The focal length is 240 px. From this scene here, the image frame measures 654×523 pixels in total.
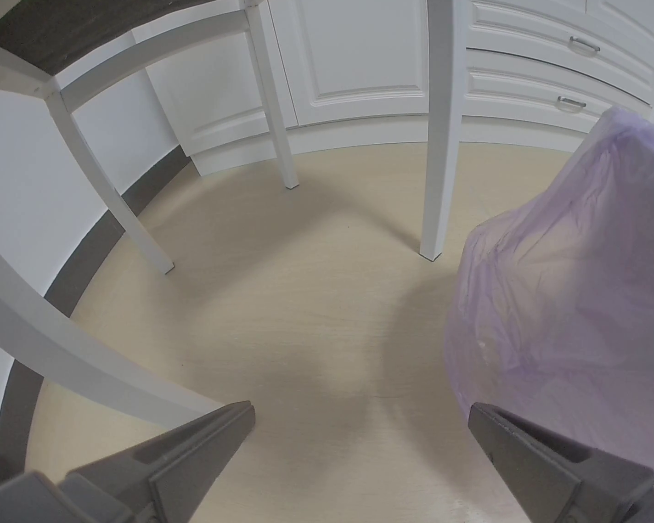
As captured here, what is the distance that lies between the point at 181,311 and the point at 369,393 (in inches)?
12.81

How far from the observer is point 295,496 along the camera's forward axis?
0.160 metres

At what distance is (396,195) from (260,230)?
0.274 m

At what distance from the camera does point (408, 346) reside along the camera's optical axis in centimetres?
24.2

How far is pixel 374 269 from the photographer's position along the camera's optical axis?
1.085ft

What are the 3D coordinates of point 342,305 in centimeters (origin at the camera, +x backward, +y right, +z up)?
(-30.1, 2.0, -5.6)

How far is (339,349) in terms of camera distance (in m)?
0.260

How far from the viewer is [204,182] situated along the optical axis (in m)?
0.745

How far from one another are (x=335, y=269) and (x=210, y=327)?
0.662 ft

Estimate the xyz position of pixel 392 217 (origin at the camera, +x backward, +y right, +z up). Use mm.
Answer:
(-407, 114, 79)

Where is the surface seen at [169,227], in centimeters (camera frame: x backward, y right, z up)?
(-58.5, -42.1, 9.7)

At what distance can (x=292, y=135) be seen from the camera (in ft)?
2.195

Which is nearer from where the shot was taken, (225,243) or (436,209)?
(436,209)

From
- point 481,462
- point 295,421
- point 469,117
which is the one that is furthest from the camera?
point 469,117

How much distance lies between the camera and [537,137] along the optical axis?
52.2 cm

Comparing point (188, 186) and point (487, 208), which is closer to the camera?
point (487, 208)

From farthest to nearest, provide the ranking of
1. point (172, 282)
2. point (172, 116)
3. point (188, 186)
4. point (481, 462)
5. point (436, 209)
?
point (188, 186), point (172, 116), point (172, 282), point (436, 209), point (481, 462)

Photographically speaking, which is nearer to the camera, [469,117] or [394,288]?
[394,288]

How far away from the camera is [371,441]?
0.600 feet

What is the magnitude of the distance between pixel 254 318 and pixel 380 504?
26.4 centimetres

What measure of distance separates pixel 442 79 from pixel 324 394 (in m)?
0.324

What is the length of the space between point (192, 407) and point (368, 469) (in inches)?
6.38

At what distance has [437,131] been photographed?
8.03 inches
